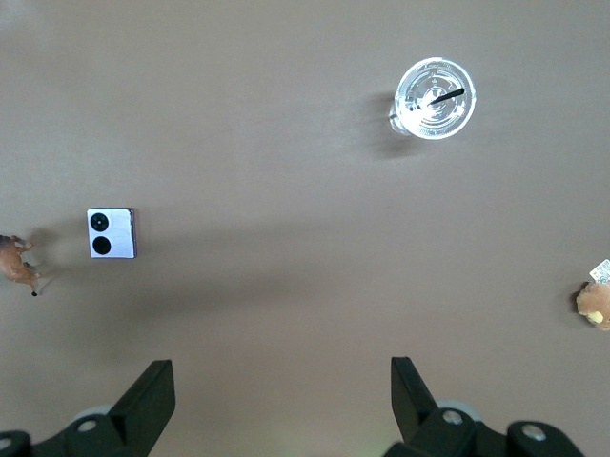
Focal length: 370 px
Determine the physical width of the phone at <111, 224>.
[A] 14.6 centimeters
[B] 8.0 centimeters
B
